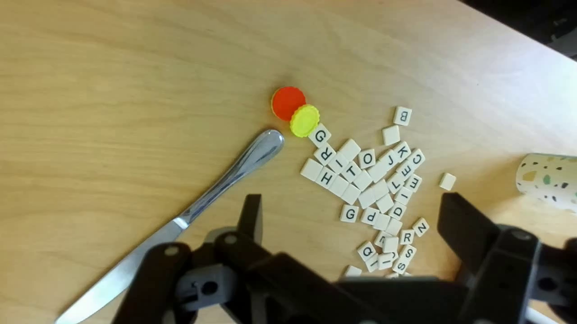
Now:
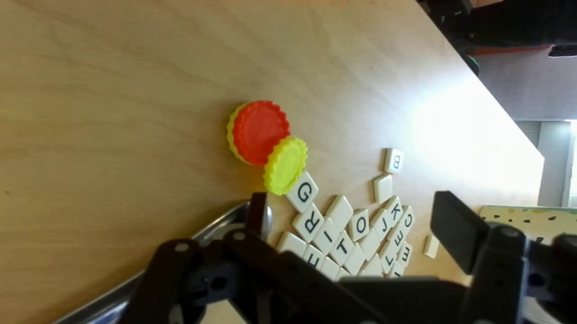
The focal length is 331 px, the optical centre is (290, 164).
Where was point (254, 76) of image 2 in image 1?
[286, 71]
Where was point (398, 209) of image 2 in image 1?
[406, 150]
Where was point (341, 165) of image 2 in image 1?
[351, 119]
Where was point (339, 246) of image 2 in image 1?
[348, 170]
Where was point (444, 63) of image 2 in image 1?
[468, 31]
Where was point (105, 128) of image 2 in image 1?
[213, 105]
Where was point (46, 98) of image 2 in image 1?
[191, 95]
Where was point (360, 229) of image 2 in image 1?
[367, 161]
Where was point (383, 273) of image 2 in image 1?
[389, 193]
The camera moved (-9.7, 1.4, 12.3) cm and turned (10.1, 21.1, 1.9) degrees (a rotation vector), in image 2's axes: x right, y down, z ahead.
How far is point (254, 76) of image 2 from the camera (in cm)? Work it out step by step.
Match in image 1: (286, 71)
Lens distortion: small
Corrected for the turn = (286, 71) rotated by (-10.1, -21.1, -1.9) degrees = (157, 130)
Disparity in x = 157 − 254 = -97 px
Pixels from centre = 157 − 290 = -133 px
Depth = (focal length × move right − pixels from centre × move ahead) ÷ disparity = (331 × (-9.7) − (-133) × 12.3) ÷ (-97) = (-3210.7 − (-1635.9)) ÷ (-97) = -1574.8 ÷ (-97) = 16.2 cm
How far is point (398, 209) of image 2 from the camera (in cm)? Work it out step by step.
Match in image 1: (406, 150)
Lens distortion: small
Corrected for the turn = (406, 150) rotated by (-10.1, -21.1, -1.9) degrees = (280, 207)
Disparity in x = 280 − 398 = -118 px
Pixels from centre = 280 − 290 = -10 px
Depth = (focal length × move right − pixels from centre × move ahead) ÷ disparity = (331 × (-9.7) − (-10) × 12.3) ÷ (-118) = (-3210.7 − (-123)) ÷ (-118) = -3087.7 ÷ (-118) = 26.2 cm
